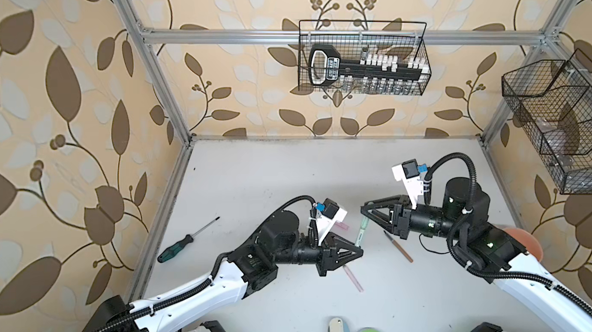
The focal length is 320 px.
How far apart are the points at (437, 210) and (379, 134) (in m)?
0.670
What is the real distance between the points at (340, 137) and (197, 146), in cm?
55.7
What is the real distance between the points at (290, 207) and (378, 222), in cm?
20.2
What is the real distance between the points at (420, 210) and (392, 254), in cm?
36.6
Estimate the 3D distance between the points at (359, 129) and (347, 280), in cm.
59.2
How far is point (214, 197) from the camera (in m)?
1.064
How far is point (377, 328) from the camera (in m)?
0.798
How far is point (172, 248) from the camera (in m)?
0.916
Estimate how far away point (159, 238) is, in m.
0.989
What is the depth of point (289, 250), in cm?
63.0
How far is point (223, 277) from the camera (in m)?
0.543
